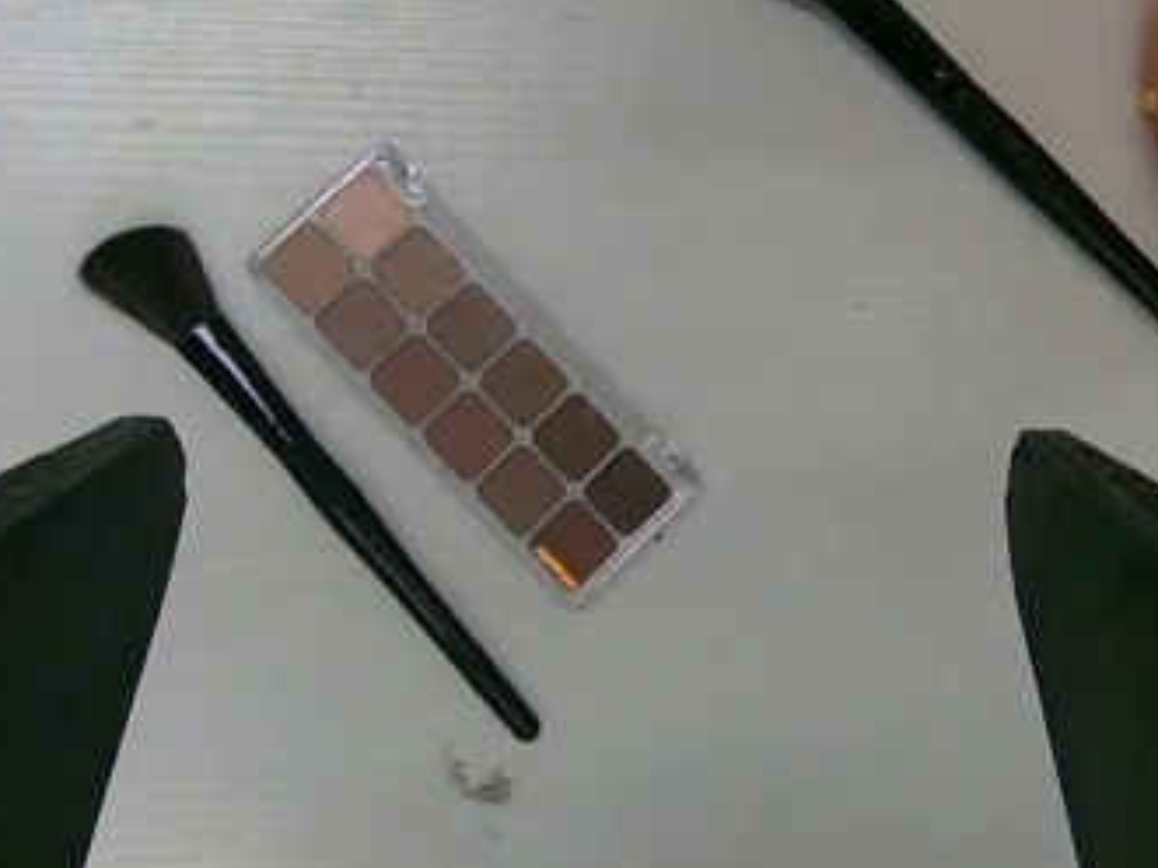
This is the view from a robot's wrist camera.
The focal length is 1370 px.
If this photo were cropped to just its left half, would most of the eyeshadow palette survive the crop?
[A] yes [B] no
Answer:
A
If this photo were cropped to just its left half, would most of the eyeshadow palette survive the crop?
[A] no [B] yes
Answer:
B
